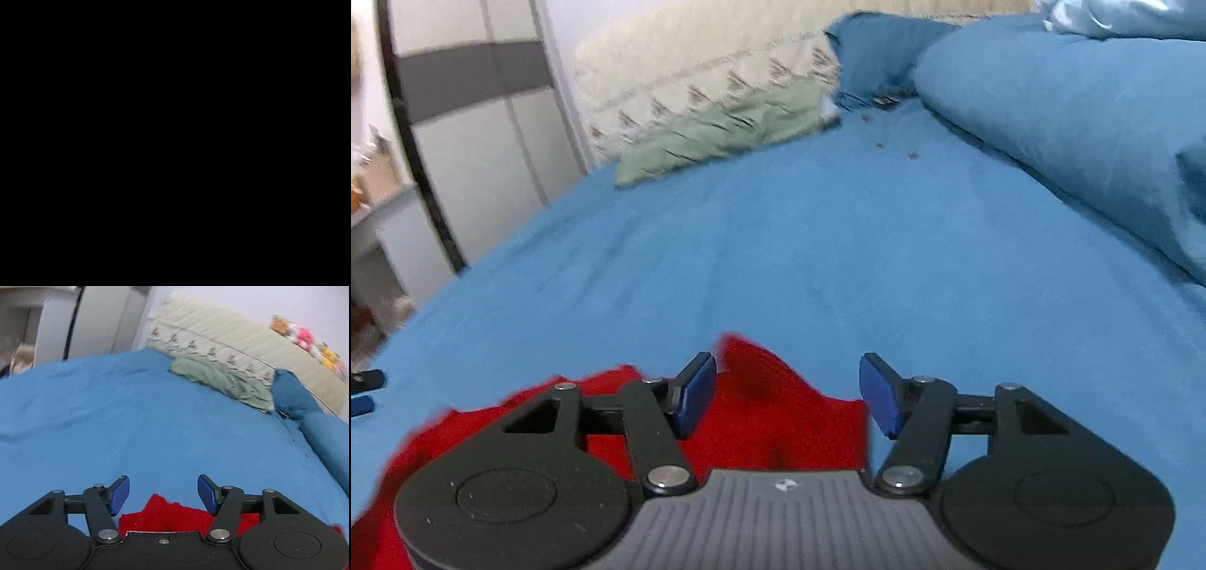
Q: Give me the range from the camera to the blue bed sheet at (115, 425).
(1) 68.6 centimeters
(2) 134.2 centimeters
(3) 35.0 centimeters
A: 3
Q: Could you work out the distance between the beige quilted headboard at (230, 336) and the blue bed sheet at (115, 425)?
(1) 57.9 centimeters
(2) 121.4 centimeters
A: 2
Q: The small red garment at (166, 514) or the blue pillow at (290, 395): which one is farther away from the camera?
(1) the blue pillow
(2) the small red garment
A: 1
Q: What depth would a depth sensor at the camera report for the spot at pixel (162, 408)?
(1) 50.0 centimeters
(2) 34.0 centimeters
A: 1
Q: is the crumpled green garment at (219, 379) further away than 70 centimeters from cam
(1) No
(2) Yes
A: 2
